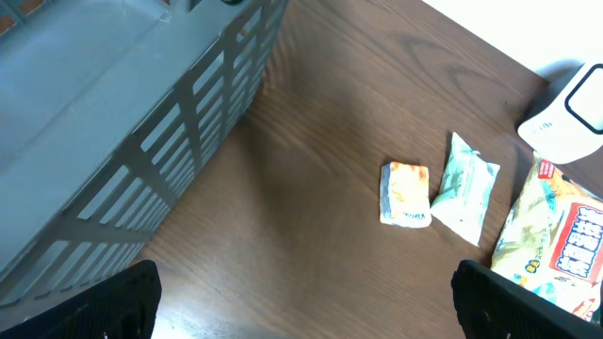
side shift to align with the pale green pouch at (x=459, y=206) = 18.6cm to the right
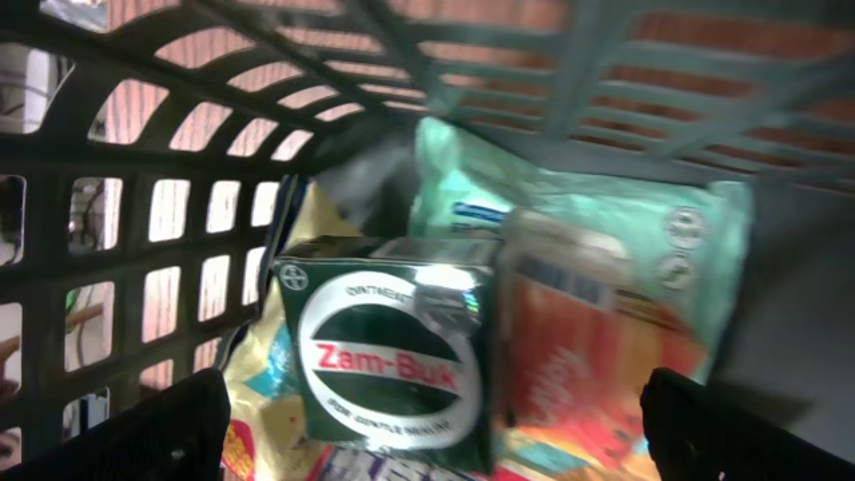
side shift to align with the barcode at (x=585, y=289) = 4.7cm to the right
